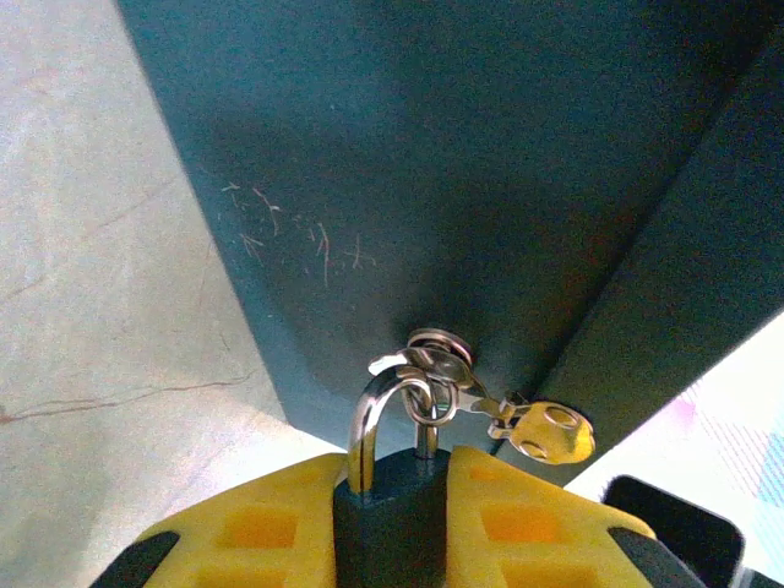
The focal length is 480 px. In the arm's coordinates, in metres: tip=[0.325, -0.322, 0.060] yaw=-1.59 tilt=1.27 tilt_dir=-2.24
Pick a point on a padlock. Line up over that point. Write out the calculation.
Padlock: at (392, 529)
Where the gripper would land: (209, 404)
Error right in the picture ~ -0.009 m (measured in the arm's xy plane; from this camera angle, the point appears right of the landing spot)
Error up in the picture ~ 0.022 m (measured in the arm's xy plane; from this camera angle, the point appears below the landing spot)
Picture right, in the arm's axes = (cos(yaw), sin(yaw)) = (cos(-1.59), sin(-1.59)) = (-0.019, -1.000)
Picture up, in the arm's axes = (-sin(yaw), cos(yaw)) = (1.000, -0.019)
Move = error right * picture right + error up * picture up = -0.009 * (-0.019, -1.000) + 0.022 * (1.000, -0.019) = (0.022, 0.009) m
Goal = tip + move = (0.325, -0.322) + (0.022, 0.009) = (0.347, -0.313) m
Distance to move = sqrt(0.022**2 + 0.009**2) = 0.024 m
Lined up already (within 0.02 m)? 0.024 >= 0.02, so no
